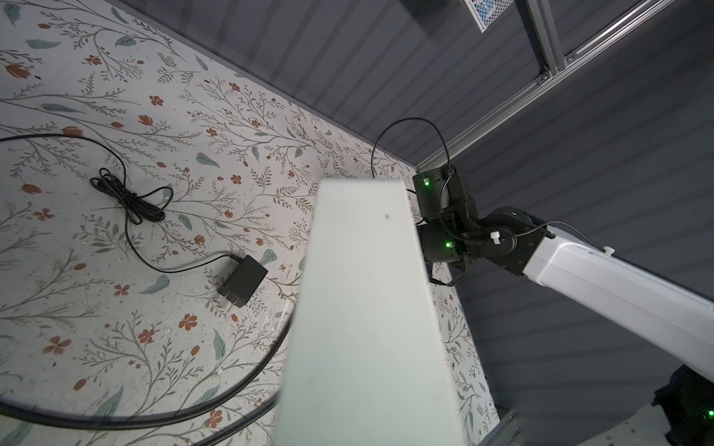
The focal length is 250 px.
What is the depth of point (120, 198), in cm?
26.8
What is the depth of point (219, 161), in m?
0.384
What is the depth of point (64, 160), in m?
0.261
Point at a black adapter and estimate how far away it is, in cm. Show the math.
Location: (241, 284)
Endpoints: (232, 272), (255, 291)
Size in the image = sqrt((255 - 232)^2 + (291 - 272)^2) = 30 px
Physical size: about 3.5 cm
Distance from the camera = focal length * physical size / size in the image = 250 * 3.5 / 30 = 29.2 cm
